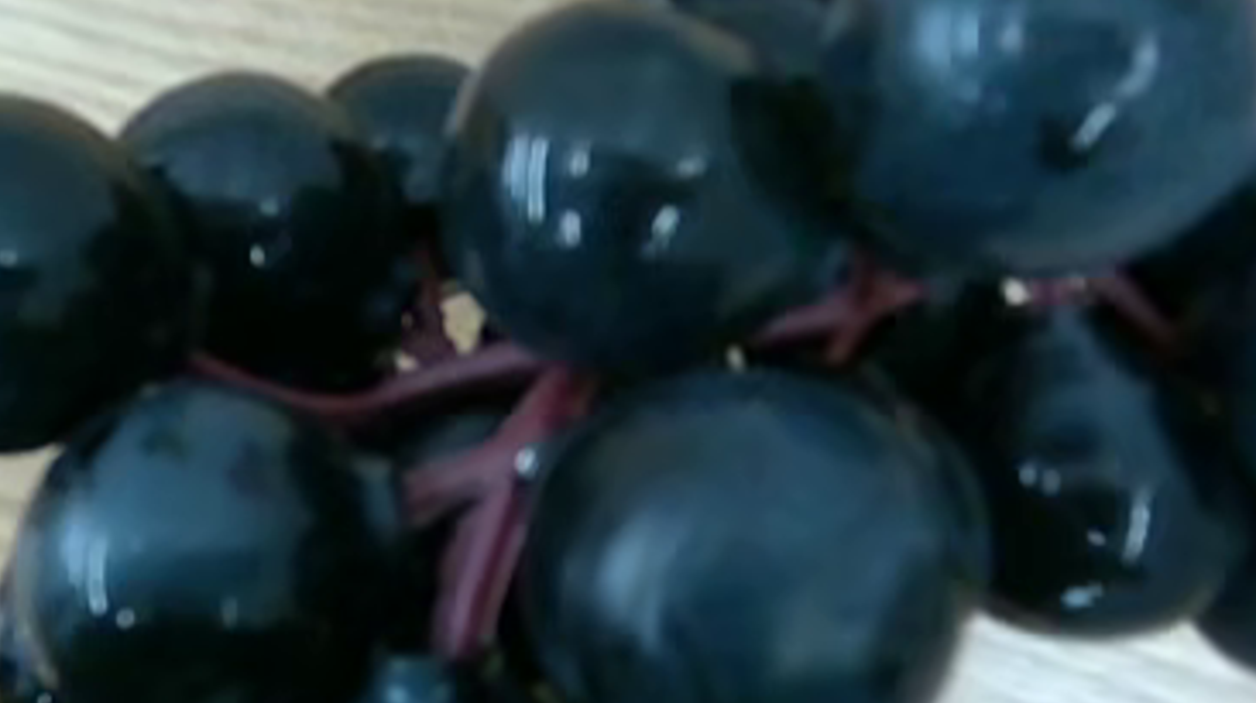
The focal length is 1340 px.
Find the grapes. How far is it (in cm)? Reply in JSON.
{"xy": [629, 296], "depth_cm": 8.0}
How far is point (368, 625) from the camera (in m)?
0.084
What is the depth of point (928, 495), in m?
0.077
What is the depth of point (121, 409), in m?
0.084
